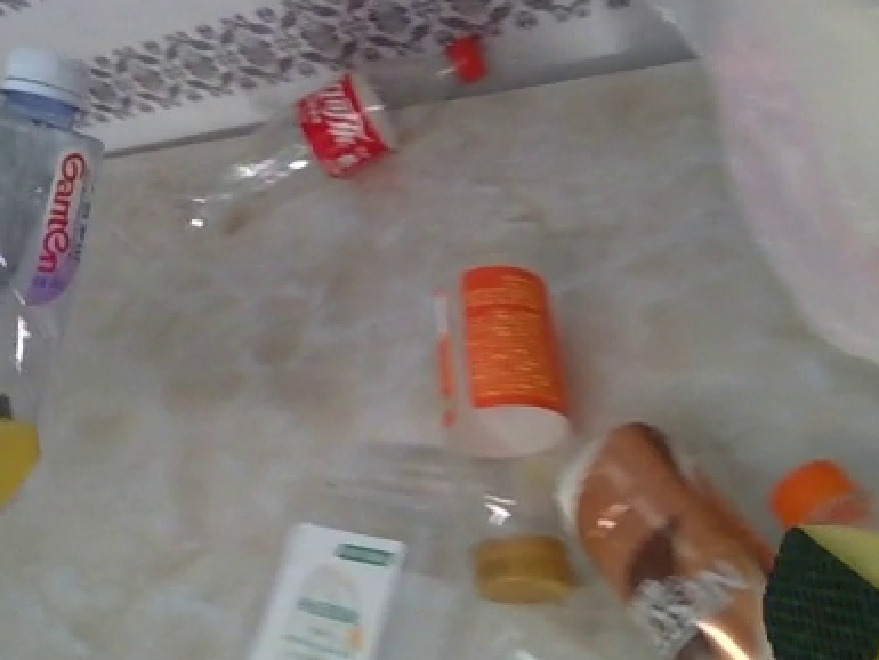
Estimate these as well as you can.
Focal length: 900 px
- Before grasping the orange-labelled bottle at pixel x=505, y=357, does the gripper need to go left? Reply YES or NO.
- NO
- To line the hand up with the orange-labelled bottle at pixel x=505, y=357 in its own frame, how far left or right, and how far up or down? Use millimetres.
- right: 82 millimeters; down: 159 millimeters
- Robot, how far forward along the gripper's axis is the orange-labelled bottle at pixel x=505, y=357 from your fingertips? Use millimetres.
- around 279 millimeters
